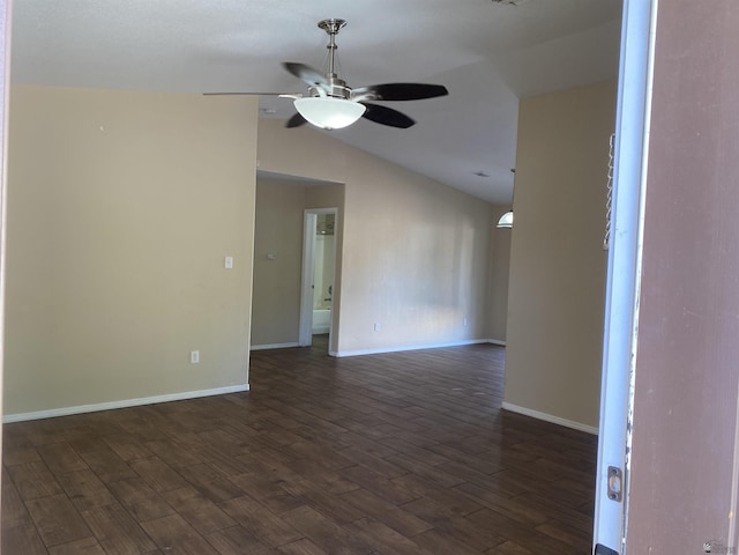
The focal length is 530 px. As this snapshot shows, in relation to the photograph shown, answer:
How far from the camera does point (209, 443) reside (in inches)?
155

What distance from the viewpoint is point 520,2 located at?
3041 mm

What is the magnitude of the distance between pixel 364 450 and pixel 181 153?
316 cm

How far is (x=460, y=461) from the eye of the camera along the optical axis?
3773 mm

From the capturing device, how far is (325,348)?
26.8ft

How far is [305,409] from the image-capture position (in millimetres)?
4902

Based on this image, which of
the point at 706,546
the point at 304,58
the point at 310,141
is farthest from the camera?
the point at 310,141

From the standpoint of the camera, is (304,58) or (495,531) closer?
(495,531)

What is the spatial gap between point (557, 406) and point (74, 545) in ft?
12.6

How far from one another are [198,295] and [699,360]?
16.1ft

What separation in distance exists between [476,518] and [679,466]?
255 centimetres

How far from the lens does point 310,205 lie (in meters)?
8.01

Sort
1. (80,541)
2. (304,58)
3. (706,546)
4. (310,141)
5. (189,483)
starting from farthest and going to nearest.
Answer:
(310,141)
(304,58)
(189,483)
(80,541)
(706,546)

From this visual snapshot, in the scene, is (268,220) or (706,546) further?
(268,220)

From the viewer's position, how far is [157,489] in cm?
316

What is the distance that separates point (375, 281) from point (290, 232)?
151 cm

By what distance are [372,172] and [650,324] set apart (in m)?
7.17

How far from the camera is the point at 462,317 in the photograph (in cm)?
934

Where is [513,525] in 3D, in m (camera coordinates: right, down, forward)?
(0.79, 1.36, 2.88)

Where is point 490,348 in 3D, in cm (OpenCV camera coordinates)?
(207, 122, 902)

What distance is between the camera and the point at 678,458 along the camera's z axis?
2.16 ft

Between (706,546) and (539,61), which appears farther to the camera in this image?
(539,61)

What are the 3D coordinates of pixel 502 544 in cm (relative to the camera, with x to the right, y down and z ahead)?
(68, 136, 268)
